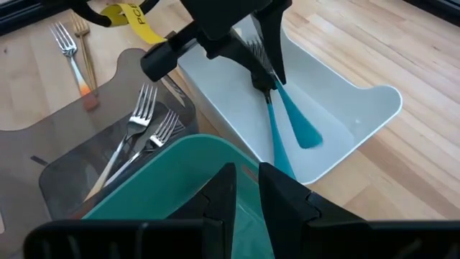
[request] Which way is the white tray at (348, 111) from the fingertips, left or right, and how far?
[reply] right 0.123 m
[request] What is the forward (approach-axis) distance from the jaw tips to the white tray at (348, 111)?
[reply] 0.156 m
